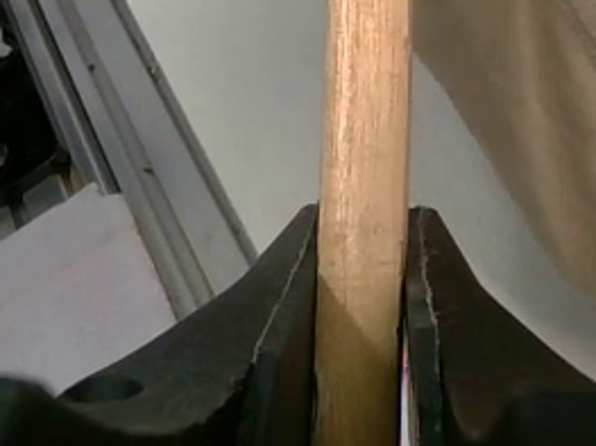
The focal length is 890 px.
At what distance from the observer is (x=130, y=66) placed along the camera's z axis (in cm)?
49.9

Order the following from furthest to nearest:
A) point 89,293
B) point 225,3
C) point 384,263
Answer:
point 225,3 → point 89,293 → point 384,263

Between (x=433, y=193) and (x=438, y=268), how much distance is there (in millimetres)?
271

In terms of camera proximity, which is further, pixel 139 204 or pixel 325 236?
pixel 139 204

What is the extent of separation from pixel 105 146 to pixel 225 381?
409 mm

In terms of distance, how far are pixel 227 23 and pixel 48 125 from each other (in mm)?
107

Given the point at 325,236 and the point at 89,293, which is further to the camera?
the point at 89,293

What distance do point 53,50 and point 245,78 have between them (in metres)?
0.14

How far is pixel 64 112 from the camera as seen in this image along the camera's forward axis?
49.0cm

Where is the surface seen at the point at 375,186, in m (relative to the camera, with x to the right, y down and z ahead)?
(0.010, -0.005, 0.111)

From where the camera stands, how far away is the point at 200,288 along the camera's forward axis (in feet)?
1.34

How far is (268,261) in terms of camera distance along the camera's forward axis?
0.394 ft

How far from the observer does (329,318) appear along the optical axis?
112mm

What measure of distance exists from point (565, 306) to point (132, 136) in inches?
9.64

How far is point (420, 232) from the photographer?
131mm

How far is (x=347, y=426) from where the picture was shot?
110 mm

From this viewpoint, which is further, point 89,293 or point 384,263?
point 89,293

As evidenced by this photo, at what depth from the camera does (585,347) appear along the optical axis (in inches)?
12.86

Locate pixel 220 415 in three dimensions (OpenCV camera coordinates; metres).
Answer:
(-0.005, 0.014, 0.067)

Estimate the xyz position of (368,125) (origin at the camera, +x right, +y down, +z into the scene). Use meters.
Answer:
(0.009, -0.012, 0.112)

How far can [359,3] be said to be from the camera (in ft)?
0.37

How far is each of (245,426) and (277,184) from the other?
345mm

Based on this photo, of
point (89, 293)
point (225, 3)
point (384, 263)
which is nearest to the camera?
point (384, 263)
